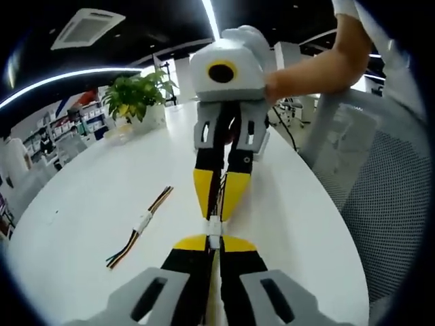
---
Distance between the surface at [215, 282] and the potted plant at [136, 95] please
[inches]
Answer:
Around 28.0 inches.
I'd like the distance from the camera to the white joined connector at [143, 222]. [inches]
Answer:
Somewhere near 6.6 inches.
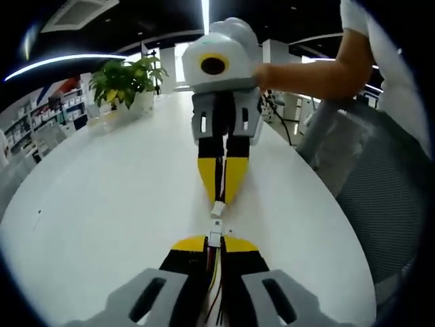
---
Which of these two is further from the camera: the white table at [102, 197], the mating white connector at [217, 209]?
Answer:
the white table
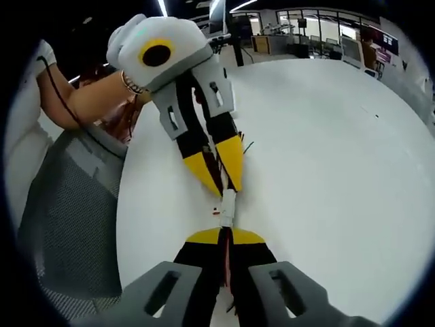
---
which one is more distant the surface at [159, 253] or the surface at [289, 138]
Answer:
The surface at [289, 138] is the more distant one.
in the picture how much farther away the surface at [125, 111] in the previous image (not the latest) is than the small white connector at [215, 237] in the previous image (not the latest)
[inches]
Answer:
15.2 inches.
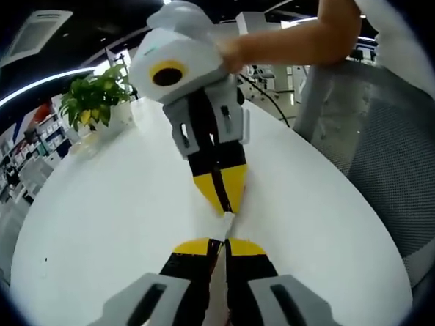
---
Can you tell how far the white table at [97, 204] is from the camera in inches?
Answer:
The depth is 9.2 inches.
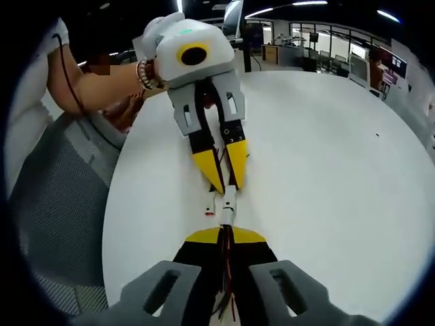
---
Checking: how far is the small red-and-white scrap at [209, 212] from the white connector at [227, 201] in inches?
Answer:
Estimated: 1.1 inches.
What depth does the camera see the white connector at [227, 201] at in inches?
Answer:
Depth: 5.6 inches.
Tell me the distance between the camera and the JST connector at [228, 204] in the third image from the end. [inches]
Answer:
It's 5.3 inches away.
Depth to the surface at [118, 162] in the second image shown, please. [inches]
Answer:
The camera is 10.6 inches from the surface at [118, 162] in the second image shown.
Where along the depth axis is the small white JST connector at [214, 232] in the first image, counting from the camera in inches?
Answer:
Roughly 5.0 inches from the viewpoint.
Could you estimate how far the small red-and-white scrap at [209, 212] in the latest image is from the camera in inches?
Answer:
It's 6.0 inches away.
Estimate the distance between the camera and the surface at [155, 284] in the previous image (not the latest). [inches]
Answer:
I'd say 1.8 inches.
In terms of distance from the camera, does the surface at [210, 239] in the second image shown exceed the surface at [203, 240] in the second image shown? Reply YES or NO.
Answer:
YES.
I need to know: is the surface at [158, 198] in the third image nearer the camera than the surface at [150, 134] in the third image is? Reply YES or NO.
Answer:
YES.
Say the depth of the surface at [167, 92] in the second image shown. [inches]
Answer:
181.3 inches, roughly.
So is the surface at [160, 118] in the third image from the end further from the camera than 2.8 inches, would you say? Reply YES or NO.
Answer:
YES.
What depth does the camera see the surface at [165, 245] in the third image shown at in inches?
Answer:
It's about 5.6 inches away.
